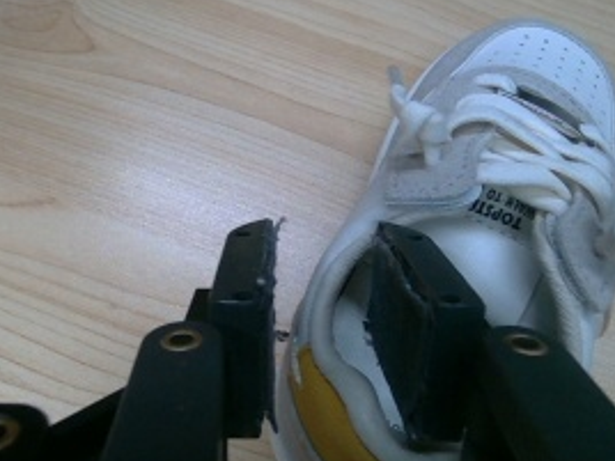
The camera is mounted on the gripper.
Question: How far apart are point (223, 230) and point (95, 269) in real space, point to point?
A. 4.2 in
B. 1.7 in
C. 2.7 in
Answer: B

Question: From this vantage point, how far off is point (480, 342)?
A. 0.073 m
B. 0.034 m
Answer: A

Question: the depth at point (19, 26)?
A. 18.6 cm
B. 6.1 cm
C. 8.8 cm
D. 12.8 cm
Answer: A

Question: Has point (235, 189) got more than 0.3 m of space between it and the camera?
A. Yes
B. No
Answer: B

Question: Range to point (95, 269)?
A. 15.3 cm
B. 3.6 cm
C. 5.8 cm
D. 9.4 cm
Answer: A

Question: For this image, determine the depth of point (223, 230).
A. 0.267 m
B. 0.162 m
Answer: B

